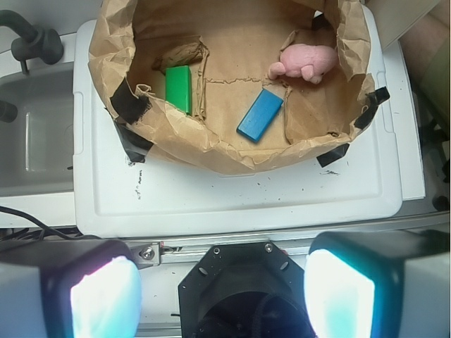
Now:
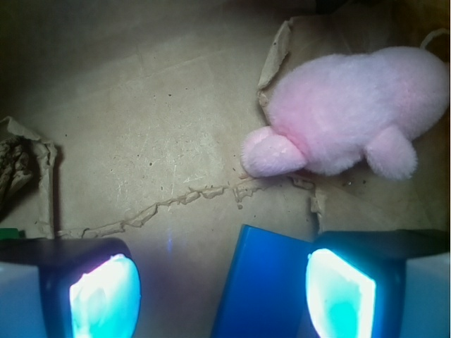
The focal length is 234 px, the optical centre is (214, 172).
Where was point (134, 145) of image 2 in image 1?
[234, 58]
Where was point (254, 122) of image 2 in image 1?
[276, 62]
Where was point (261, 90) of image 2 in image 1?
[280, 50]
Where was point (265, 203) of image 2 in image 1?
[271, 89]
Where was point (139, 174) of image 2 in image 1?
[233, 67]
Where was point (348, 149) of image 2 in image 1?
[296, 68]
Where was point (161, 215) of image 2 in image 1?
[236, 82]
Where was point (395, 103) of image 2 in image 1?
[312, 59]
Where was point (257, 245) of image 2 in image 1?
[265, 94]
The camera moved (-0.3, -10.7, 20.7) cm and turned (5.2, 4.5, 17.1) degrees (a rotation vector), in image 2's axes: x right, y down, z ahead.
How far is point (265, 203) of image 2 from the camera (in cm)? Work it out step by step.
Same point in image 1: (271, 89)
Lens distortion: small
Without the rotation = (271, 89) rotated by (-5.2, -4.5, -17.1) degrees = (228, 103)
Disparity in y = 103 - 203 = -100 px
Pixels from centre = 103 - 172 = -69 px
Depth = (focal length · move down - pixels from centre · move ahead) / disparity = (234 · (-10.7) - (-69) · 20.7) / (-100) = (-2503.8 - (-1428.3)) / (-100) = -1075.5 / (-100) = 10.8 cm
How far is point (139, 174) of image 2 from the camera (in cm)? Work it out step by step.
Same point in image 1: (233, 67)
Lens distortion: small
Without the rotation = (233, 67) rotated by (-5.2, -4.5, -17.1) degrees = (187, 93)
Disparity in y = 93 - 174 = -81 px
Pixels from centre = 93 - 172 = -79 px
Depth = (focal length · move down - pixels from centre · move ahead) / disparity = (234 · (-10.7) - (-79) · 20.7) / (-81) = (-2503.8 - (-1635.3)) / (-81) = -868.5 / (-81) = 10.7 cm
